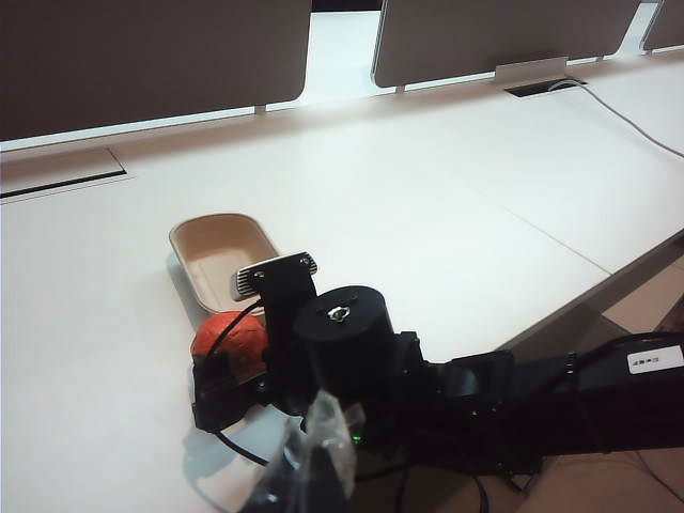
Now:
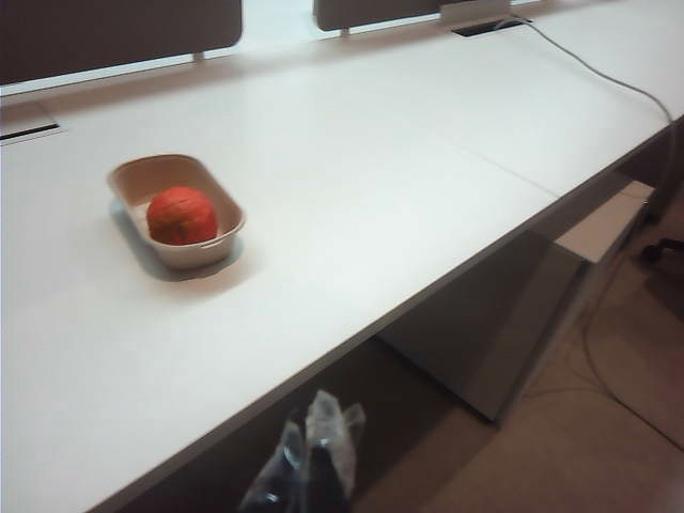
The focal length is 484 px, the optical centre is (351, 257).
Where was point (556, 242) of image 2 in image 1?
[603, 314]
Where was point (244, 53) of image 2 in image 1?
[304, 107]
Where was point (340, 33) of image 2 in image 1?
[396, 90]
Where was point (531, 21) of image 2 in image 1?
[585, 83]
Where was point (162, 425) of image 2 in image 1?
[204, 499]
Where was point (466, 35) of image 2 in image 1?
[519, 95]
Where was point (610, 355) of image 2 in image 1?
hidden
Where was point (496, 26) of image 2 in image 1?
[550, 87]
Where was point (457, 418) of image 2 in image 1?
[486, 482]
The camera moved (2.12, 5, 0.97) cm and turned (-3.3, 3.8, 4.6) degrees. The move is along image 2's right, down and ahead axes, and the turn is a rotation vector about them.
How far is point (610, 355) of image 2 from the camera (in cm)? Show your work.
Same point in image 1: hidden, so can't triangulate
Depth by eye ≈ 156.3 cm
